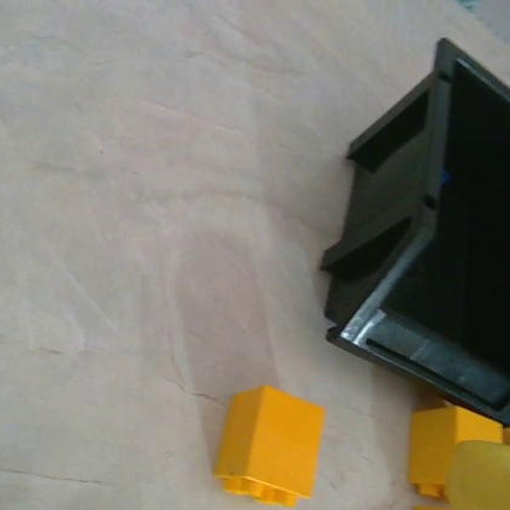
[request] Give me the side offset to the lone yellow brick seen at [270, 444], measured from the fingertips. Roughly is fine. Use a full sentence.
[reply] The lateral move that lines the hand up with the lone yellow brick seen at [270, 444] is 1 inch right.
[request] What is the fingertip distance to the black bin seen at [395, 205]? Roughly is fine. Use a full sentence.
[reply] From the end effector fingertips to the black bin seen at [395, 205] it is 7 inches.
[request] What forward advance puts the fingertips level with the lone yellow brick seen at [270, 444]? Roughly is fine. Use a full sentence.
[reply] The forward distance from the fingertips along the gripper's pointing direction to the lone yellow brick seen at [270, 444] is 3 inches.
